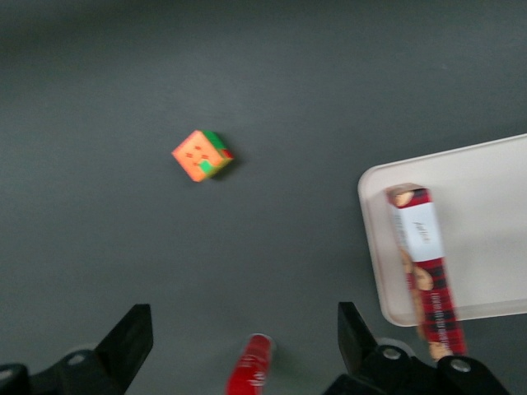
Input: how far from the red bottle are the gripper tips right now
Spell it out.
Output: Thirty-nine centimetres.
